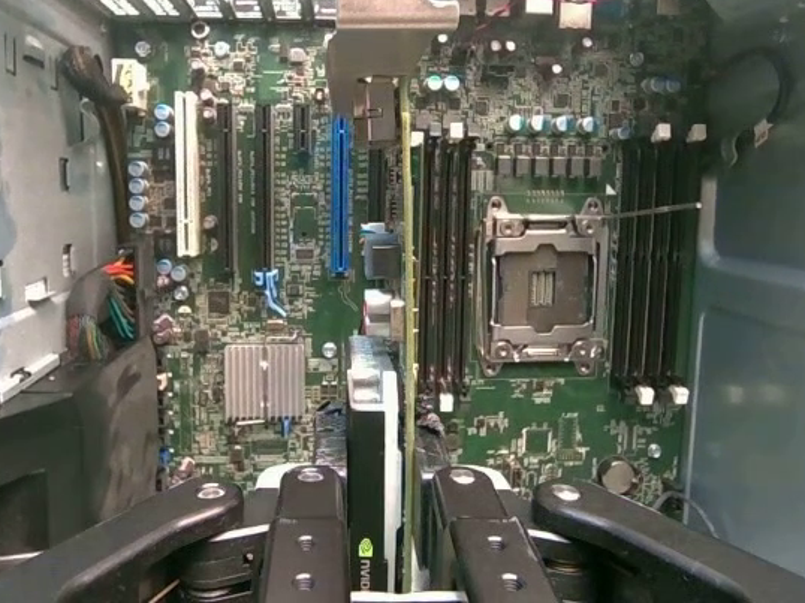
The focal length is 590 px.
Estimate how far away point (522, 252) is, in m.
0.328
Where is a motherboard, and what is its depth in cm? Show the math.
Location: (555, 138)
Opposite edges: (135, 229), (691, 249)
Size in pixels = √((691 - 135)² + (249 - 229)²) = 556 px
Actual size ≈ 31.3 cm
Depth = focal length · actual size / size in pixels = 590 · 31.3 / 556 = 33.2 cm
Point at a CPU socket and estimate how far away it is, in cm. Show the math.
Location: (539, 292)
Opposite edges: (540, 360), (543, 214)
Size in pixels = √((543 - 540)² + (360 - 214)²) = 146 px
Actual size ≈ 8.3 cm
Depth = focal length · actual size / size in pixels = 590 · 8.3 / 146 = 33.5 cm
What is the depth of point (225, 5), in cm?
28.8
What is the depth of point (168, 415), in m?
0.331
